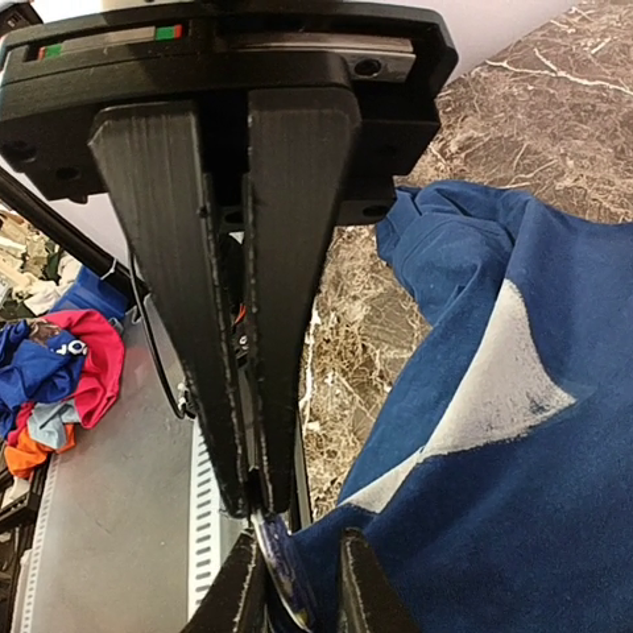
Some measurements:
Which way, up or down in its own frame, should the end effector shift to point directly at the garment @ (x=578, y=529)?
down

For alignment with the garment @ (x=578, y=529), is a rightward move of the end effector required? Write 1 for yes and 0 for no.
1

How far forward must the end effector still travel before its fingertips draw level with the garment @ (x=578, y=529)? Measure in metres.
0.022

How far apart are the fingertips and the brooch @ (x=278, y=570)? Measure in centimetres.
2.0

